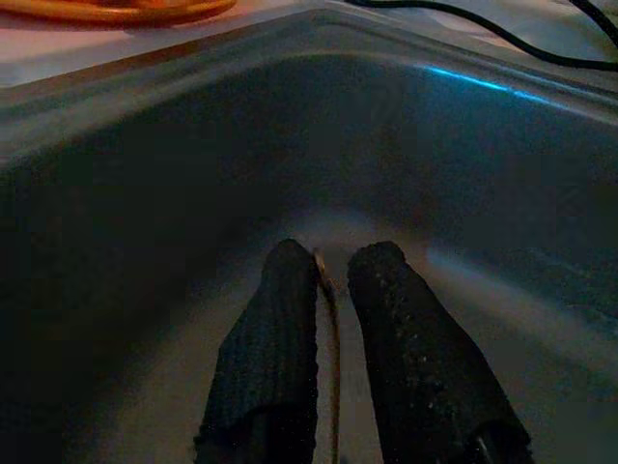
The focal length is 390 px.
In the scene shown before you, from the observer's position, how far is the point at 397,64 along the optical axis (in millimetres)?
266

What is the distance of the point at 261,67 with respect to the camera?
233mm

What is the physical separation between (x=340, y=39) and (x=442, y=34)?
88mm

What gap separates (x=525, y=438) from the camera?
0.184 feet

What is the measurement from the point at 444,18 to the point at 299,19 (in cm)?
12.1

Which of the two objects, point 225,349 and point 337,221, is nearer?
point 225,349

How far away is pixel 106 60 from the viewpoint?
194mm

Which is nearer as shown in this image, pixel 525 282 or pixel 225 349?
pixel 225 349

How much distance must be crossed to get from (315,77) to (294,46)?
24 millimetres

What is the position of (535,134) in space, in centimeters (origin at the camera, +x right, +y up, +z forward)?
(15.0, 6.2, 25.5)

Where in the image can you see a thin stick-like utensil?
(334, 329)

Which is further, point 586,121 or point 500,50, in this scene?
point 500,50

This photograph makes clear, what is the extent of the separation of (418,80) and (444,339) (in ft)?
0.793

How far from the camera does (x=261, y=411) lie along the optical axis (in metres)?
0.057

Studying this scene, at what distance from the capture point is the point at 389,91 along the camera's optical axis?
271mm

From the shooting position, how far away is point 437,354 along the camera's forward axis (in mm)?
62

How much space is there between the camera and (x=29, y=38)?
0.659ft

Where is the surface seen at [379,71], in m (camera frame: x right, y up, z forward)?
(0.049, 0.108, 0.267)
